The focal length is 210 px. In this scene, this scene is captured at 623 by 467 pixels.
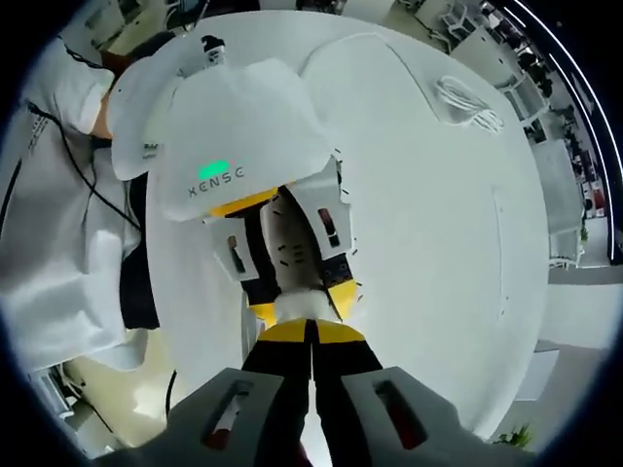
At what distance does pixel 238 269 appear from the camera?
0.132 meters

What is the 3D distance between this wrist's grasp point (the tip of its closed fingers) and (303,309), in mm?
17

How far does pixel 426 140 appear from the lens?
26.4cm

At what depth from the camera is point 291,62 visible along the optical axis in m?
0.233

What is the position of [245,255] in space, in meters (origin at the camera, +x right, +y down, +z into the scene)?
(-0.044, 0.016, 0.130)

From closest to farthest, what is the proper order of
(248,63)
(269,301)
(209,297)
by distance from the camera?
(269,301) < (209,297) < (248,63)

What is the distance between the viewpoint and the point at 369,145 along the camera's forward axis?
24.1 centimetres

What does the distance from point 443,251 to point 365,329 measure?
6.11 inches

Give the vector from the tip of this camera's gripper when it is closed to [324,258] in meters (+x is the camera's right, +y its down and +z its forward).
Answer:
(-0.003, -0.038, 0.004)

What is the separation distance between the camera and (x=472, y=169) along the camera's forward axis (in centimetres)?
28.5

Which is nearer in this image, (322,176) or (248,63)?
(322,176)

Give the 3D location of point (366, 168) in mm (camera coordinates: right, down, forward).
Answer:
(66, -76, 236)

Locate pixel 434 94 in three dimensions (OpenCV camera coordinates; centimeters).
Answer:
(24.3, -27.1, 28.8)

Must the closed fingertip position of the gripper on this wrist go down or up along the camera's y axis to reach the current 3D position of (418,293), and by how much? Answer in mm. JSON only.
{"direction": "down", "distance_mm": 26}

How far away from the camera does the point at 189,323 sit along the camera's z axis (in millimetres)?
181

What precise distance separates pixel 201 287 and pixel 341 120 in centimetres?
25.8

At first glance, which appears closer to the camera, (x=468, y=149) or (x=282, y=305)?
(x=282, y=305)

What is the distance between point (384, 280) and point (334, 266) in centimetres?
12.2

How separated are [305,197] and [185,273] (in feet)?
0.525

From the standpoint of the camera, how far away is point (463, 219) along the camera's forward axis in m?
0.266

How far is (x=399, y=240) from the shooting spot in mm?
237

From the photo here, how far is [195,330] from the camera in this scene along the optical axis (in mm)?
182

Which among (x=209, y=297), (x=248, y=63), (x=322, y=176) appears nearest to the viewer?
(x=322, y=176)

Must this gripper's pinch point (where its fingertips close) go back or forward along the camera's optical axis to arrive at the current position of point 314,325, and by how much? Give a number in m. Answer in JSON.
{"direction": "back", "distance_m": 0.021}

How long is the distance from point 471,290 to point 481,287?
1.39 inches

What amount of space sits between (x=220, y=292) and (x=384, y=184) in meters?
0.225

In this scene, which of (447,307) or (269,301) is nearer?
(269,301)
